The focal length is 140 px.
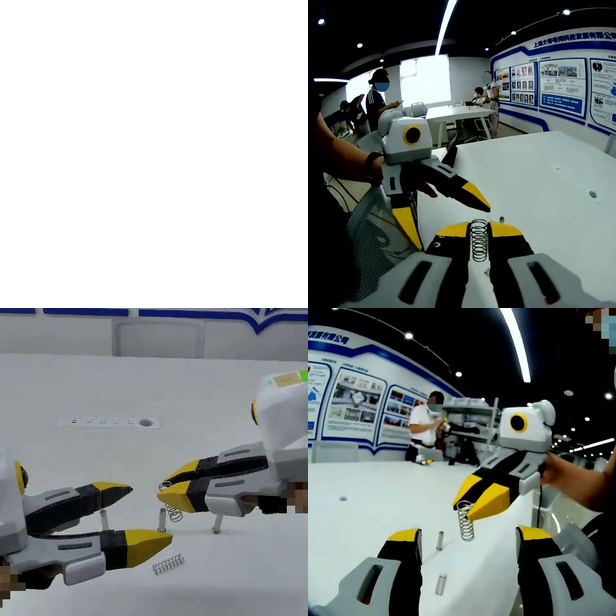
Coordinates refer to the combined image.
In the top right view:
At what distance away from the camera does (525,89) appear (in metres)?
2.780

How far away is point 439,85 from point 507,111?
8.133 feet

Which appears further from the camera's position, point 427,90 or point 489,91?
point 427,90

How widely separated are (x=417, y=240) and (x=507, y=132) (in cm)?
373.1

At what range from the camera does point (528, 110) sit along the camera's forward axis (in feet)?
9.505

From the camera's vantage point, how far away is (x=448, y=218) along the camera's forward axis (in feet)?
1.163

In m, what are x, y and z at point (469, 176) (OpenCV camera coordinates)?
(0.029, 0.092, 0.539)

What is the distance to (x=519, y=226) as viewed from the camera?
29.5 centimetres

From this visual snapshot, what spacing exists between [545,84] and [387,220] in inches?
121.49

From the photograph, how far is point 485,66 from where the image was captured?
13.771 ft

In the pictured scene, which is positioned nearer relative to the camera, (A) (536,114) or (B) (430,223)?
(B) (430,223)

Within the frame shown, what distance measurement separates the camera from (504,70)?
3.453 m

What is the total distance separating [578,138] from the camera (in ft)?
5.472

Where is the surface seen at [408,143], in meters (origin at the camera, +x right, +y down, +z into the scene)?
(-0.075, -0.014, 0.181)

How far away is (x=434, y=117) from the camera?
6.929ft

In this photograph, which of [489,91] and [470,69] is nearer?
[489,91]

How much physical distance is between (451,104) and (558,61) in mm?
3512

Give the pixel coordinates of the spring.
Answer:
(479,239)
